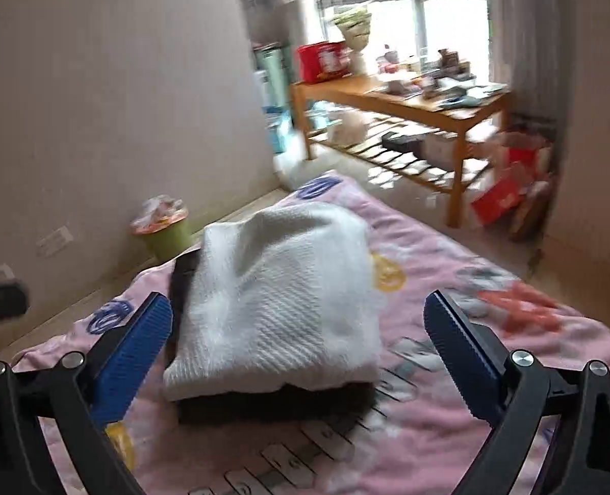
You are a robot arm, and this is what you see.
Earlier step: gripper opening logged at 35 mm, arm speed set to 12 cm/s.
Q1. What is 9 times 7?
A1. 9 times 7 is 63.

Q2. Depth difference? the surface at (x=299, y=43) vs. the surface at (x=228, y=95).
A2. 0.6 metres

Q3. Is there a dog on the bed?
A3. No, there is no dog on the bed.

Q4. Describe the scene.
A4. A gripper reaches over a bed with a patterned cover, where a folded textured cloth rests on a dark item. Behind it are a small bin by the wall and a wooden table cluttered with items near a bright window.

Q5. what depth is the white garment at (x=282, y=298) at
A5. 0.4 metres

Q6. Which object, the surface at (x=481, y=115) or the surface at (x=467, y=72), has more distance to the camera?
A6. the surface at (x=467, y=72)

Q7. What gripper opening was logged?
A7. 35 mm.

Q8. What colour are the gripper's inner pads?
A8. Dark blue.

